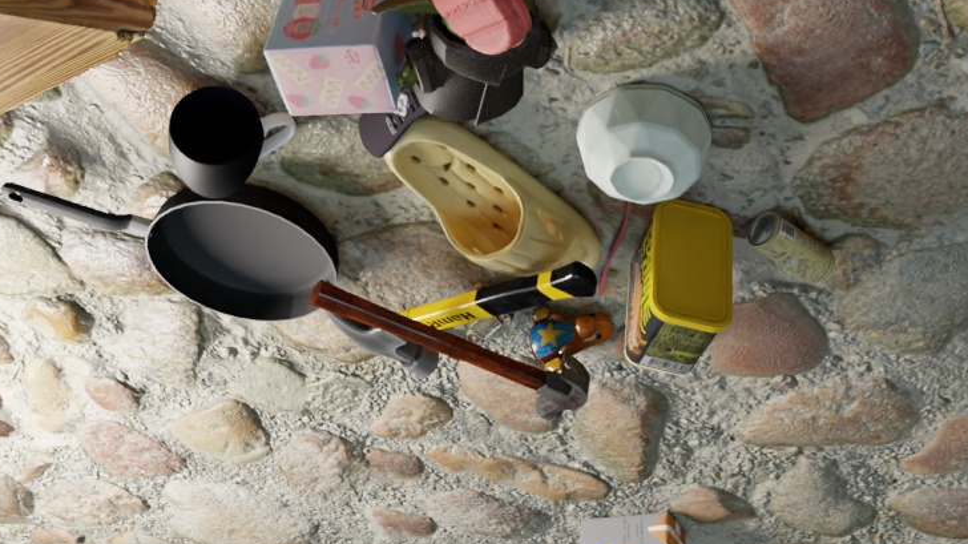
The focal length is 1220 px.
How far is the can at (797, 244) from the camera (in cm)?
113.5
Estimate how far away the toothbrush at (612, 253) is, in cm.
118.4
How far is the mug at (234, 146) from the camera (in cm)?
114.3
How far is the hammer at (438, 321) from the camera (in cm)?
119.8
